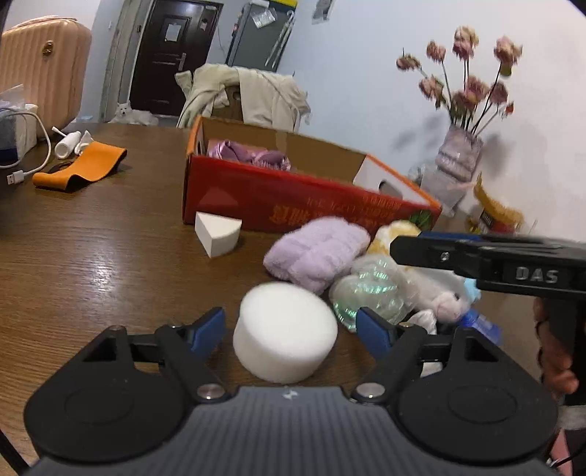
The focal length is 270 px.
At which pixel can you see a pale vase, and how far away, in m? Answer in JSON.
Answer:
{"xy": [457, 157], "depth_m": 0.688}

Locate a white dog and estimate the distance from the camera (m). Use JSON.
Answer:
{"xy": [134, 115], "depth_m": 3.037}

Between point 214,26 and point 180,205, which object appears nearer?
point 180,205

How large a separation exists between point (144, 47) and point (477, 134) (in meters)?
4.655

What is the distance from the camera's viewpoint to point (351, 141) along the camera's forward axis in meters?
1.398

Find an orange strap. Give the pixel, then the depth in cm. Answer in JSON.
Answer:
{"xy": [84, 168], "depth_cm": 26.7}

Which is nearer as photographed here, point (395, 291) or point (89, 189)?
point (395, 291)

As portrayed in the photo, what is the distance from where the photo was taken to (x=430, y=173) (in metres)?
0.620

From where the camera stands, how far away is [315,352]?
0.130 m

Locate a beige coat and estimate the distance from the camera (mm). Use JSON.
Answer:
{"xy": [256, 95], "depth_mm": 1031}

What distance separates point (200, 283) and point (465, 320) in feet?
0.771

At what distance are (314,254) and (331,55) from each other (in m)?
1.940

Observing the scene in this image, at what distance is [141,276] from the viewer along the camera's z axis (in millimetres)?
182

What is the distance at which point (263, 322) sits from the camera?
0.134m

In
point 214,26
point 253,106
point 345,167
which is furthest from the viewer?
point 214,26

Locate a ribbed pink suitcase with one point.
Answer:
[40,66]

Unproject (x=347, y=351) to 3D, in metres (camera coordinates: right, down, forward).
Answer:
(0.040, 0.077, 0.183)

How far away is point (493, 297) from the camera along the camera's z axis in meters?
0.327

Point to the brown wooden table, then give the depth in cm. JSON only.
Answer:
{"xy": [91, 256], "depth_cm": 17.8}

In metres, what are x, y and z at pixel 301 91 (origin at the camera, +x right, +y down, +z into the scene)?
(0.042, -0.675, 1.078)

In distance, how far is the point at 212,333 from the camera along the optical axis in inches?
4.68

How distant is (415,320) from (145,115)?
4.108m

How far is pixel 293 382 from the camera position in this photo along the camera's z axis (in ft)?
0.476
